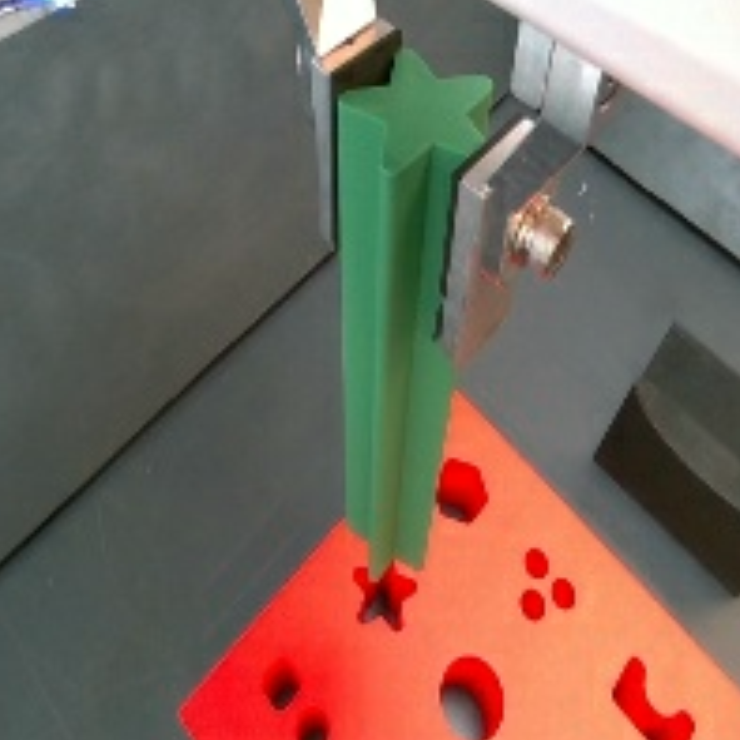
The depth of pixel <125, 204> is 41.4 cm.
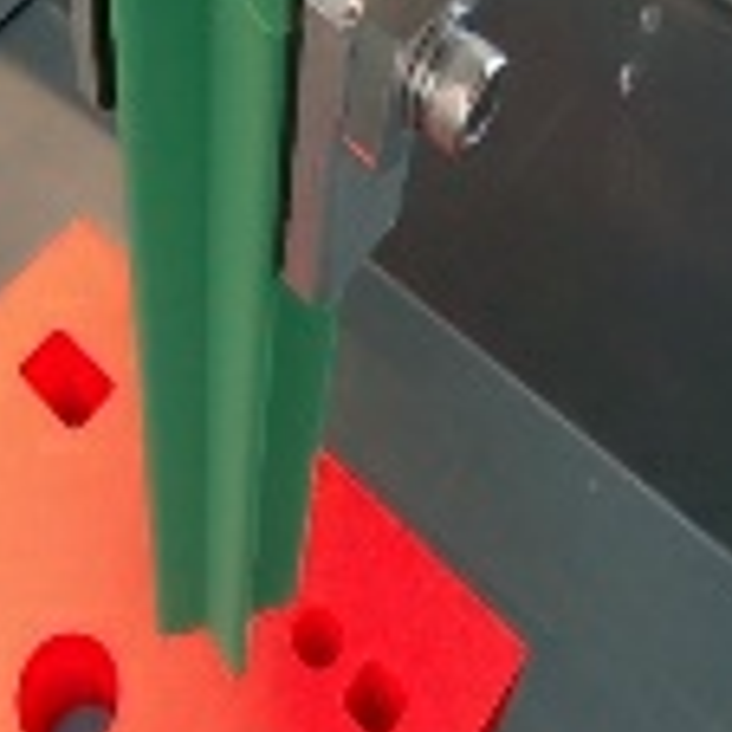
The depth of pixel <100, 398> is 40.6 cm.
